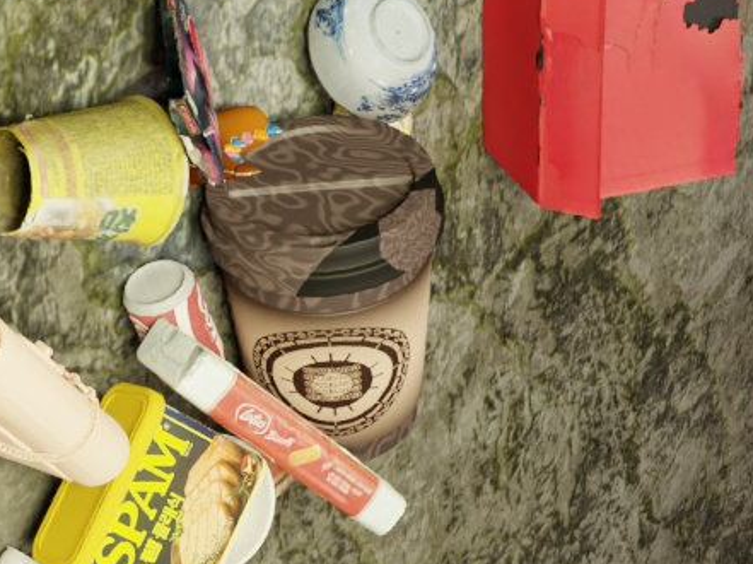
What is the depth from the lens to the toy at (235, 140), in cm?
108.4
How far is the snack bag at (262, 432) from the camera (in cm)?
111.0
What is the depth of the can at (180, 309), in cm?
113.2
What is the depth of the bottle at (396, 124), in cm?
122.8
